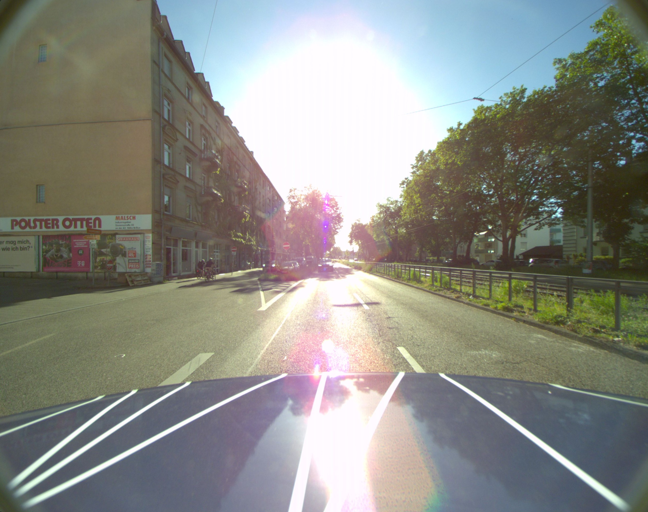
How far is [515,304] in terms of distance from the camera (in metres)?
6.69

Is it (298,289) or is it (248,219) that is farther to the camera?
(248,219)

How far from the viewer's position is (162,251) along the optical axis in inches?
632

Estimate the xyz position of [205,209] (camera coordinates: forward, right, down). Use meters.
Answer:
(22.48, -11.83, -4.84)

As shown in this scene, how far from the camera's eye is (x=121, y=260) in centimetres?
1535

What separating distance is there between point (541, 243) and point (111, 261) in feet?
250

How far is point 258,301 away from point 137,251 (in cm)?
1161

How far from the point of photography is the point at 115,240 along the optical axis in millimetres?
15340

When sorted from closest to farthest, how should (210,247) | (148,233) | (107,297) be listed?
(107,297) < (148,233) < (210,247)

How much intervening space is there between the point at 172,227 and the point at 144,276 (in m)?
4.24

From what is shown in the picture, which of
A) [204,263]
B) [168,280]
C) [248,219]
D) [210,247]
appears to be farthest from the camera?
[248,219]

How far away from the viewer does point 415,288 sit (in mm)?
11013

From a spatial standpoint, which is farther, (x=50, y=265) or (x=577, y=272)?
(x=577, y=272)

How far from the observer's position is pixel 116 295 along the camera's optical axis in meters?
11.4

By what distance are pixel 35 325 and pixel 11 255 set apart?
16852 mm

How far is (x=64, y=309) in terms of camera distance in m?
8.51

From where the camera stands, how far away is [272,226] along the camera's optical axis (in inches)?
1957

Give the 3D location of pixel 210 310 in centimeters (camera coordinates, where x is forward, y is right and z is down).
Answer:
(789, -397, 180)

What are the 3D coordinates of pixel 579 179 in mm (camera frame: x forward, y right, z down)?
(27111, 30298, -9405)

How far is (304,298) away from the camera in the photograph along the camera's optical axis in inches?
380

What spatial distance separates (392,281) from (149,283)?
1565cm

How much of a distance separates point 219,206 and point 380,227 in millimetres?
47137

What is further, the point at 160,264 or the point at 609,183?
the point at 609,183
